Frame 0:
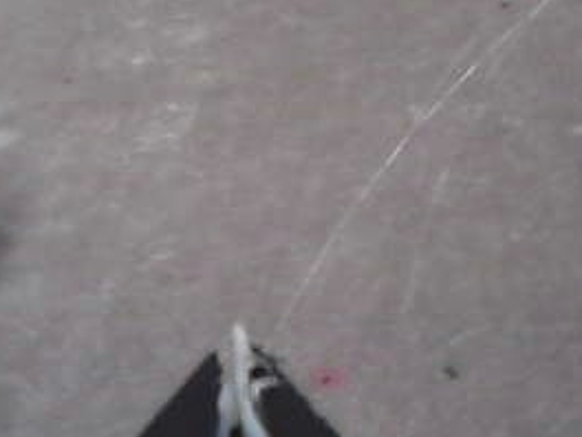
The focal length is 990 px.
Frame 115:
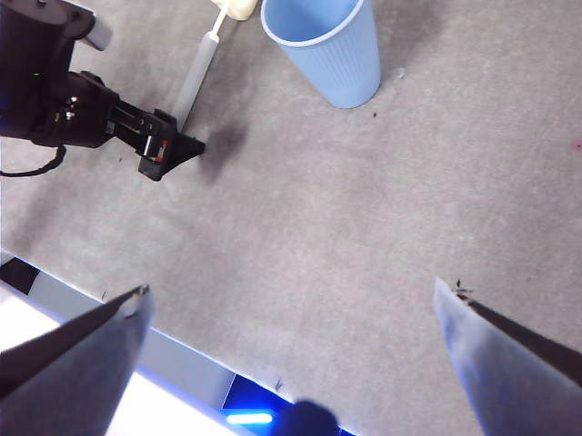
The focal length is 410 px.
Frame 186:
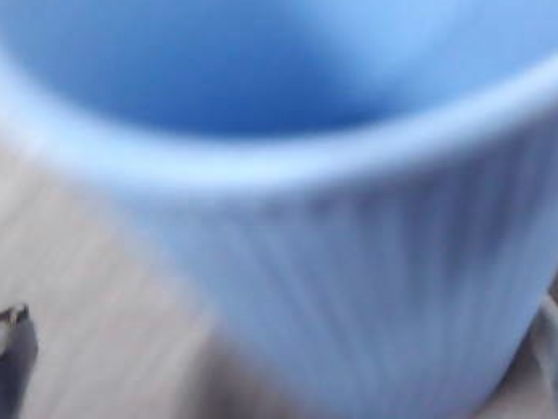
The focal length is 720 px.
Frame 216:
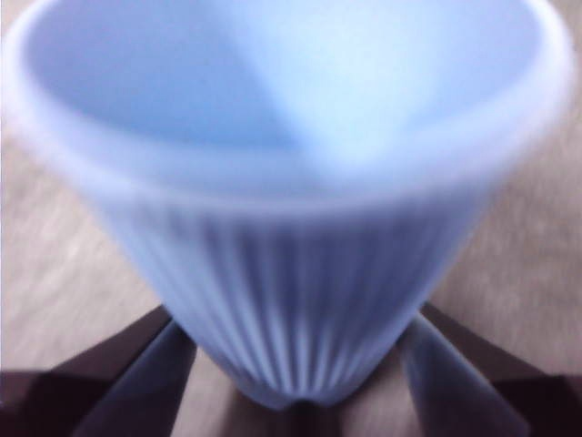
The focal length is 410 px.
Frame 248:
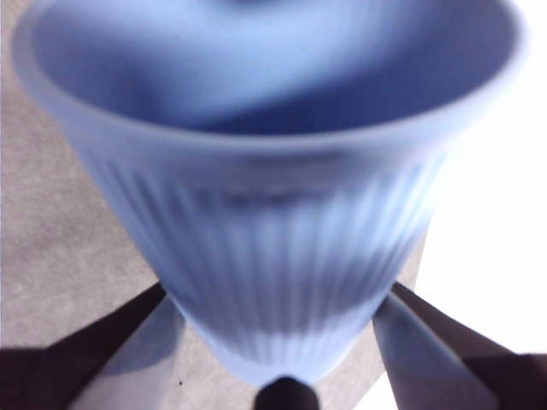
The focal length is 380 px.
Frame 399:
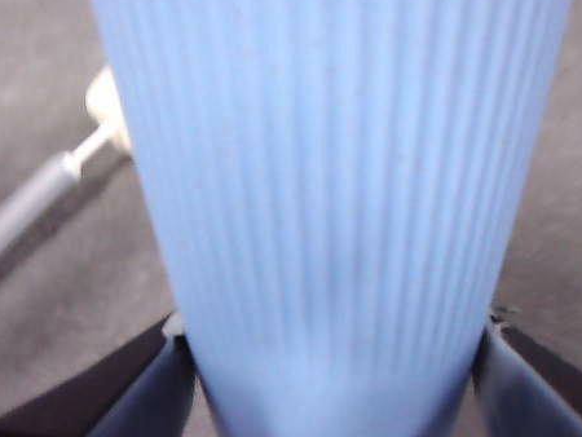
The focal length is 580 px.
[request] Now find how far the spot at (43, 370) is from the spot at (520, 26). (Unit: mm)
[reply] Roughly 262mm.
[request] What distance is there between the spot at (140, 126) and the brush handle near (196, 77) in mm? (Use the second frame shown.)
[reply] Roughly 136mm.
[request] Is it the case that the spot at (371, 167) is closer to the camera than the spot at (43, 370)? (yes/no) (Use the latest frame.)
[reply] Yes.
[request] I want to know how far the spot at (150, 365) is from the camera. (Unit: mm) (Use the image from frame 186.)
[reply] Roughly 166mm.
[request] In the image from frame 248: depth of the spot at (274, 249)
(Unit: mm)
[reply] Roughly 62mm.
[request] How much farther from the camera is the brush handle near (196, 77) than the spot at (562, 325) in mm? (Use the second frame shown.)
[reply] Roughly 187mm.
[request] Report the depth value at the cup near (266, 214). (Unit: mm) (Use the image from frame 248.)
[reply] Roughly 56mm.
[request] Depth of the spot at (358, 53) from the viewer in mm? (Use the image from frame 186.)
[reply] Roughly 131mm.
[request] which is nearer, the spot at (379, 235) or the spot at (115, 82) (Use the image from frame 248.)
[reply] The spot at (379, 235).
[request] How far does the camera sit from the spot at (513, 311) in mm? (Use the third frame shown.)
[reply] Roughly 99mm.
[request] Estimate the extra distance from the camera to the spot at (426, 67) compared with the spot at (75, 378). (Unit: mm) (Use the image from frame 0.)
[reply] Roughly 125mm.
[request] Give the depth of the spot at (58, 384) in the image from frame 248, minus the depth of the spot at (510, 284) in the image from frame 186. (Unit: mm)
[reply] -26mm.
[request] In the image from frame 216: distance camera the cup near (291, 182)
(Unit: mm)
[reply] Roughly 81mm.
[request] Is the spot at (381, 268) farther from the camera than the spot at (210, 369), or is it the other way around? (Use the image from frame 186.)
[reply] The spot at (210, 369).
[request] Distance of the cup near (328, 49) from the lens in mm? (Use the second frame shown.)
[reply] Roughly 292mm.
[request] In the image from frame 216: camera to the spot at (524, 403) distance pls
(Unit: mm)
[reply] Roughly 79mm.
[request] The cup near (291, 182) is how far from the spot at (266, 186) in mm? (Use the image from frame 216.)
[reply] Roughly 5mm.
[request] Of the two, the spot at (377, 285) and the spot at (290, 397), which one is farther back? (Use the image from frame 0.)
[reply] The spot at (377, 285).
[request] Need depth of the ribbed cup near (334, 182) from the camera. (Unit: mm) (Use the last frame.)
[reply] Roughly 70mm.
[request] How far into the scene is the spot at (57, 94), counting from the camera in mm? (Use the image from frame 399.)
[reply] Roughly 438mm.
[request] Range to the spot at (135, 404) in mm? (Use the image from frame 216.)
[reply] Roughly 99mm.
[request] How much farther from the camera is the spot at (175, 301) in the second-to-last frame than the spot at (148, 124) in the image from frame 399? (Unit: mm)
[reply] 20mm.
